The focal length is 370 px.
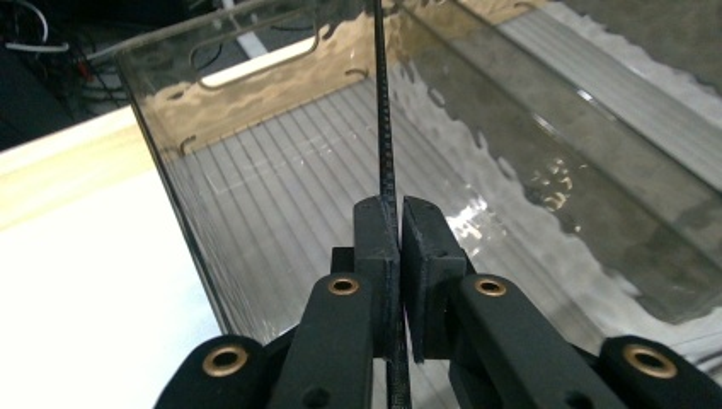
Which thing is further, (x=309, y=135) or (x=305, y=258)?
(x=309, y=135)

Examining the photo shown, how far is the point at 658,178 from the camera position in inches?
6.23

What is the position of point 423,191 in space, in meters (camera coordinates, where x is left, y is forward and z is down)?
(-0.039, 0.233, -0.008)

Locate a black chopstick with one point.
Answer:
(382,109)

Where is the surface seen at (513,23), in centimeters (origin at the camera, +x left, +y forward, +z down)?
(-13.5, 32.7, -16.2)

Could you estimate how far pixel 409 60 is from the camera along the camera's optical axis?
9.10 inches

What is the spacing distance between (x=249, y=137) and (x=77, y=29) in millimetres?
1402

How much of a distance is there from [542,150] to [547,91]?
0.129ft

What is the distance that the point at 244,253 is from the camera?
214mm

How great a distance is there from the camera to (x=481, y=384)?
0.213 ft

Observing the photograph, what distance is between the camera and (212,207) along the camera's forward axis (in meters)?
0.23

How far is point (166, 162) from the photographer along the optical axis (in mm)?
173

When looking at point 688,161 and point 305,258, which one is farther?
point 688,161

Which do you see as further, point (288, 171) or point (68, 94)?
point (68, 94)

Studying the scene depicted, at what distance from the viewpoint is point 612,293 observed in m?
0.18

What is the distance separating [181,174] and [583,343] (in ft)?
0.77

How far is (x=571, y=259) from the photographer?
18.5 cm

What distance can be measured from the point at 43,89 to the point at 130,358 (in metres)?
1.08
